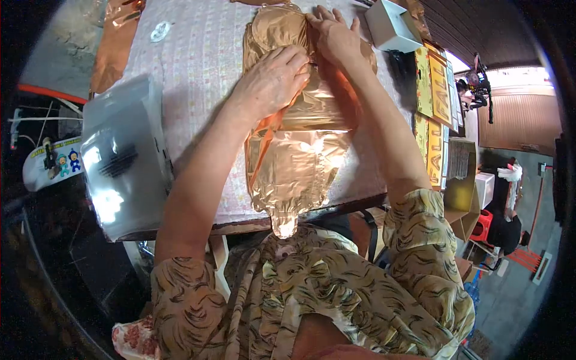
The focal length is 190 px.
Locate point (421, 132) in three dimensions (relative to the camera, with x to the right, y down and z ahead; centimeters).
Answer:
(31.7, -11.0, 33.2)

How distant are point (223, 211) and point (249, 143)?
119 mm

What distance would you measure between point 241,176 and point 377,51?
0.392m

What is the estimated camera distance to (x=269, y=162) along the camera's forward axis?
0.301 m

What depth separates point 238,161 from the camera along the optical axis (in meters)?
0.293

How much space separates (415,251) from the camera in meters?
0.191

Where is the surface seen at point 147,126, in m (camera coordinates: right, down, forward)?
(-0.235, -0.092, 0.245)

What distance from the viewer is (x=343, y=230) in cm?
49.5

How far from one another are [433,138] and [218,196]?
487 millimetres

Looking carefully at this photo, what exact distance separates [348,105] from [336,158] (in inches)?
4.34

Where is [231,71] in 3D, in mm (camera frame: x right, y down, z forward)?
(-91, -186, 271)

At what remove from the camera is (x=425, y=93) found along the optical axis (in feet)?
0.934

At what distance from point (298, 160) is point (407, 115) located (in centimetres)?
27.6

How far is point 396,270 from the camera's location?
0.209m

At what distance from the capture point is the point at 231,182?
0.294 metres

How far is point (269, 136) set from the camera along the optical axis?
289mm

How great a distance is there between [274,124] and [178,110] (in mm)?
168

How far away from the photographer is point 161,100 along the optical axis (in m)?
0.248
